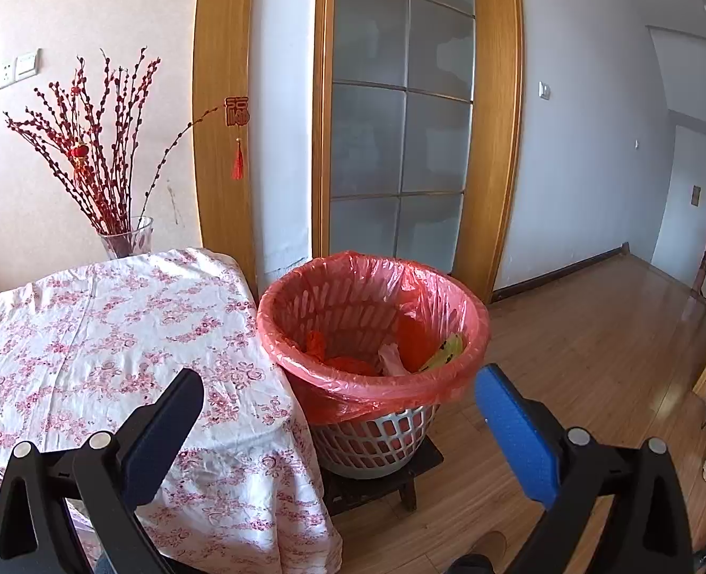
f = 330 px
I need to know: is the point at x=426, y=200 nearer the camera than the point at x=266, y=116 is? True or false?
False.
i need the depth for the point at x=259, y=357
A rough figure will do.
326 millimetres.
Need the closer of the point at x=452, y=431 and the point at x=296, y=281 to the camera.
The point at x=296, y=281.
